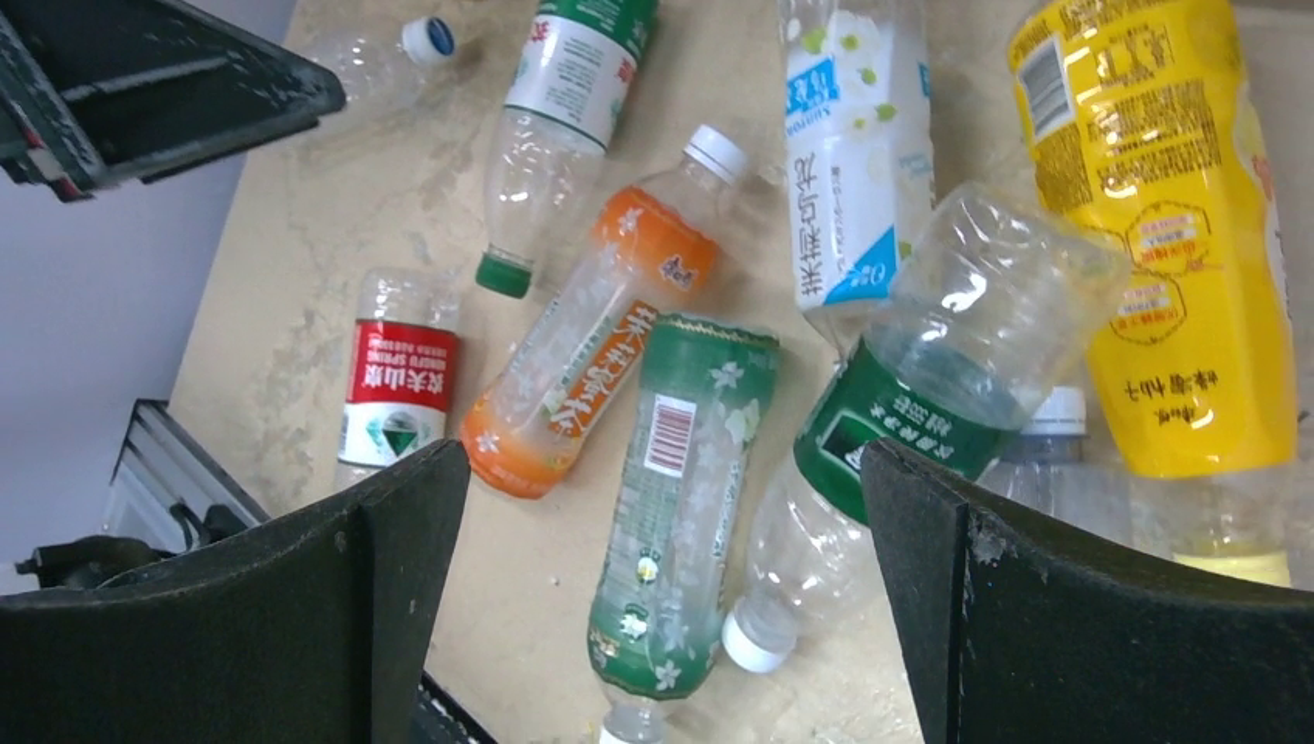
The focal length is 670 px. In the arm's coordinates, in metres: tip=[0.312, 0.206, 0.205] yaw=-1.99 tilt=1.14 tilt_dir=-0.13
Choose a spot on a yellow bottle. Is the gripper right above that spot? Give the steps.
Yellow bottle: pixel (1170, 203)
Spot straight below the gripper: (824, 466)
Offset right in the image ≈ 0.113 m
Offset up in the image ≈ 0.082 m
Image right, in the arm's axes = (cos(yaw), sin(yaw)) = (cos(-1.99), sin(-1.99)) = (-0.407, -0.913)
Image up, in the arm's axes = (-sin(yaw), cos(yaw)) = (0.913, -0.407)
Move = offset right × image right + offset up × image up = 0.113 × (-0.407, -0.913) + 0.082 × (0.913, -0.407) = (0.029, -0.137) m
Goal = tip + move = (0.312, 0.206) + (0.029, -0.137) = (0.341, 0.069) m
Distance to move = √(0.029² + (-0.137)²) = 0.140 m
Lined up (within 0.02 m)? 0.140 ≥ 0.02, so no
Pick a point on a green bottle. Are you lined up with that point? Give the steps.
Green bottle: pixel (690, 389)
Spot straight below the gripper: (824, 466)
Offset right in the image ≈ -0.064 m
Offset up in the image ≈ 0.036 m
Image right, in the arm's axes = (cos(yaw), sin(yaw)) = (cos(-1.99), sin(-1.99)) = (-0.407, -0.913)
Image up, in the arm's axes = (-sin(yaw), cos(yaw)) = (0.913, -0.407)
Move = offset right × image right + offset up × image up = -0.064 × (-0.407, -0.913) + 0.036 × (0.913, -0.407) = (0.059, 0.044) m
Goal = tip + move = (0.312, 0.206) + (0.059, 0.044) = (0.371, 0.250) m
Distance to move = √(0.059² + 0.044²) = 0.074 m
Lined up (within 0.02 m)? 0.074 ≥ 0.02, so no
